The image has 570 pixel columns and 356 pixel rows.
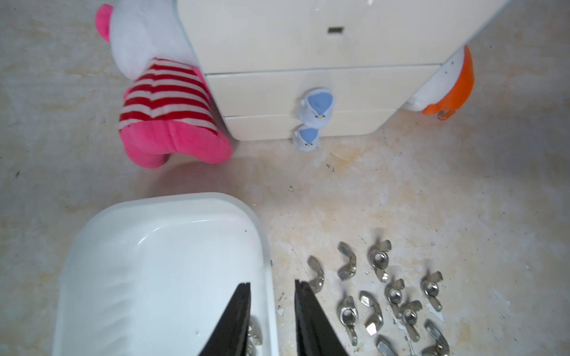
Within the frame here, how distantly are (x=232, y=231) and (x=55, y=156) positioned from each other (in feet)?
0.781

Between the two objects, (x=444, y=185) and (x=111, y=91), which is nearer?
(x=444, y=185)

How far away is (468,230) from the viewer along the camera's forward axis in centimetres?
22.3

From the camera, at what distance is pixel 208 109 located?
0.668ft

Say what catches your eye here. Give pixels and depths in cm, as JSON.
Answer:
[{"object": "storage box", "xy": [174, 200], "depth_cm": 16.5}]

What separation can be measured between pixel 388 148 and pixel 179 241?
0.870 ft

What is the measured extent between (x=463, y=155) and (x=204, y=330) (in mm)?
348

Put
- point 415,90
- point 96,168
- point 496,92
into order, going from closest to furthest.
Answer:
point 415,90 → point 96,168 → point 496,92

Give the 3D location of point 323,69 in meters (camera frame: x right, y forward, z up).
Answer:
(0.033, 0.144, 0.074)

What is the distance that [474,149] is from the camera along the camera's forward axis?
24.4cm

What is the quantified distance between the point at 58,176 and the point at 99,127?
70 millimetres

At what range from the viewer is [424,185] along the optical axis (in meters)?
0.234

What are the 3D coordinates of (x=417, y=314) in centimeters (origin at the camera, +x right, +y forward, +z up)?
(14.5, 20.6, -13.2)

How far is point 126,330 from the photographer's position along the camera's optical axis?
0.199 meters

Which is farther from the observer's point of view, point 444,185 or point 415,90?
point 444,185

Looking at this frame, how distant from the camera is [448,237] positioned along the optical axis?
0.222 m

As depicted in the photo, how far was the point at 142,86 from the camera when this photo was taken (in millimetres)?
176

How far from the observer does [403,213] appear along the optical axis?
0.228 meters
